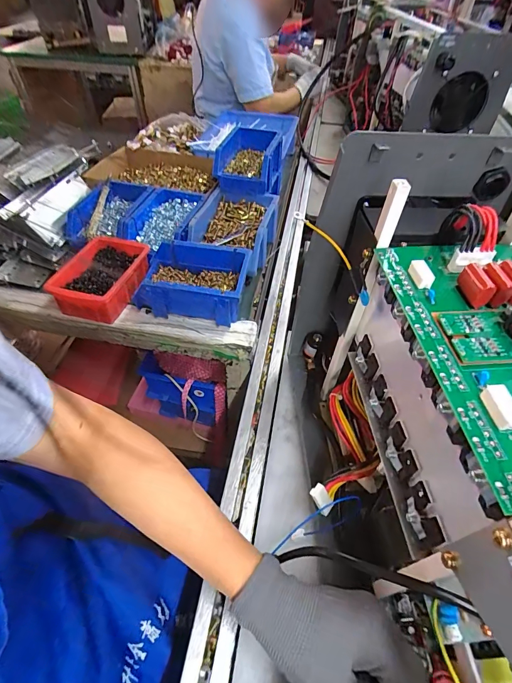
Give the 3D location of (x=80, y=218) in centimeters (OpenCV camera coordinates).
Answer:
(-31.1, -21.7, 62.8)

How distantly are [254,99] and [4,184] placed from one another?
0.830 meters

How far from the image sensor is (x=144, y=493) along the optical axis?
30.6 centimetres

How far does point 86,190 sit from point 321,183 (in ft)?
1.759

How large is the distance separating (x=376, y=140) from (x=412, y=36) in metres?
0.706

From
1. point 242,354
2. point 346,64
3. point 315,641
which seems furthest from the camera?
point 346,64

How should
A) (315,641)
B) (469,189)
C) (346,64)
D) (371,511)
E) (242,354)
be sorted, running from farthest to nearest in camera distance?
1. (346,64)
2. (242,354)
3. (371,511)
4. (469,189)
5. (315,641)

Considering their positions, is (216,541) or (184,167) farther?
(184,167)

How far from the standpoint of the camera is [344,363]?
1.325 ft

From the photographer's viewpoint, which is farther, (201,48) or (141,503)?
(201,48)

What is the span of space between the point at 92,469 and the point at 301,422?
0.249m

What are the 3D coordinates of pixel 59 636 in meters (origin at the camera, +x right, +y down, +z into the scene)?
(-0.191, 0.286, 0.346)

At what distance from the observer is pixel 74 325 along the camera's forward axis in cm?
53.2

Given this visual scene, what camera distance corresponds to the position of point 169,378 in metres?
0.668

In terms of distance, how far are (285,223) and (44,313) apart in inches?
20.70

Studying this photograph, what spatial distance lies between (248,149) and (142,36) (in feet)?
5.297

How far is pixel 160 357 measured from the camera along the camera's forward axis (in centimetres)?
72.6

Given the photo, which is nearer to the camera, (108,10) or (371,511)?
(371,511)

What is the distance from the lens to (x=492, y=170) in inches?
12.78

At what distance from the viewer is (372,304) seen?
1.080ft

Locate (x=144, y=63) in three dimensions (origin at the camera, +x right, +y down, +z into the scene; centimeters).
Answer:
(-49.3, -123.2, 157.4)

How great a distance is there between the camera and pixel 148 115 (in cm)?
179.3

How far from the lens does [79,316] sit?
0.525 metres
